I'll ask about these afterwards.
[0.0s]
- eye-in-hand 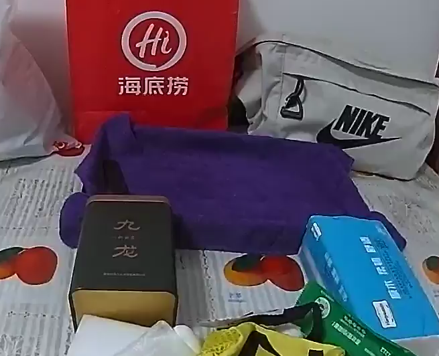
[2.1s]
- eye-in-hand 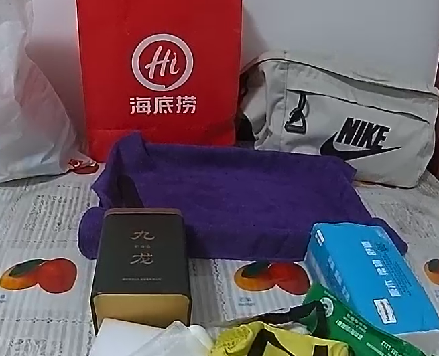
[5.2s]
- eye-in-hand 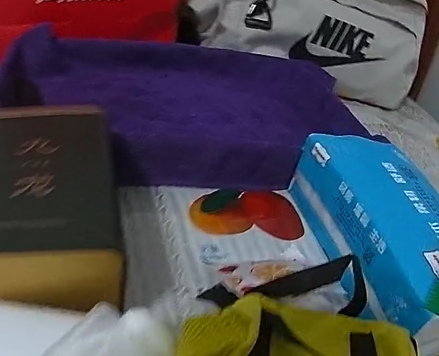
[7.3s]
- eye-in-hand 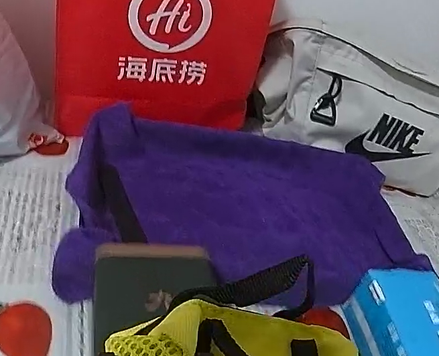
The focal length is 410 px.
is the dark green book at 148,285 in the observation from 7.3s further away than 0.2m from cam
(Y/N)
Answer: Y
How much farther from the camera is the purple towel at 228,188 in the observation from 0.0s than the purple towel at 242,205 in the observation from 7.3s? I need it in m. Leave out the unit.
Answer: 0.097
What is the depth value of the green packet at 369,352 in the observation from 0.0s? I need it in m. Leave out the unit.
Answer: 0.269
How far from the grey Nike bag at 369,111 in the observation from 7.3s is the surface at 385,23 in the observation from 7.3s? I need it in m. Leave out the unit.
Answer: 0.231
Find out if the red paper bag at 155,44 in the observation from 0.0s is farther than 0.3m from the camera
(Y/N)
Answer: Y
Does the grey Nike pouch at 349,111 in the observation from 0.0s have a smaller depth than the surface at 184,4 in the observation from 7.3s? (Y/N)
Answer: N
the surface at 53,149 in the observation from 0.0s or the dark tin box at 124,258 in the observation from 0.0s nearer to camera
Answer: dark tin box at 124,258 in the observation from 0.0s
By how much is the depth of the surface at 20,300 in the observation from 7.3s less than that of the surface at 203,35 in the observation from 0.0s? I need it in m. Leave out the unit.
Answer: 0.269
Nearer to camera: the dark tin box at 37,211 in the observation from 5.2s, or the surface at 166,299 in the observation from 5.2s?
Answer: dark tin box at 37,211 in the observation from 5.2s
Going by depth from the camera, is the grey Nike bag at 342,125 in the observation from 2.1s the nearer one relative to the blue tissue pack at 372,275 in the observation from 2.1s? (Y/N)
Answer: N
